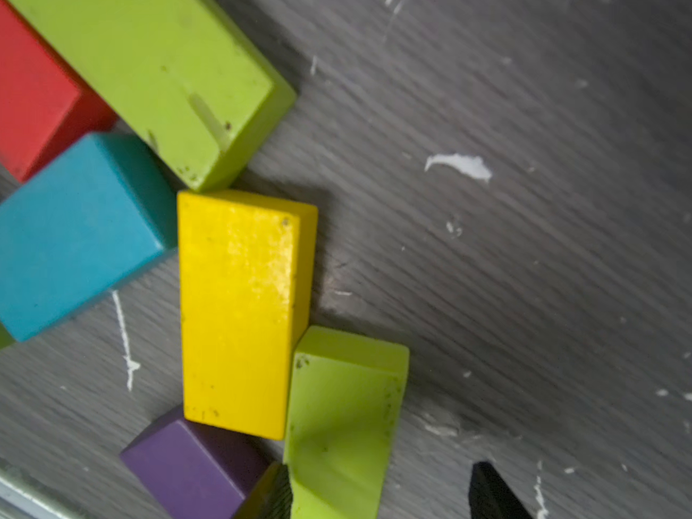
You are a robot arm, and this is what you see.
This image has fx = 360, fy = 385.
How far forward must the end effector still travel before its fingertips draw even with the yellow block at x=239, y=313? Close to 1.2cm.
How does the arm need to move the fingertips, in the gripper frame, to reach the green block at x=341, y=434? About 1.3cm to the left, 0.9cm up and 0.6cm forward.
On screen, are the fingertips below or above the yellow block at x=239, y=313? The fingertips appear below the yellow block at x=239, y=313 in the image.
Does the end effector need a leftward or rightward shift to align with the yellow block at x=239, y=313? Confirmed: left.
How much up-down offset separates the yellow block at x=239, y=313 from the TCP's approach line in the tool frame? Just 4.1cm up.
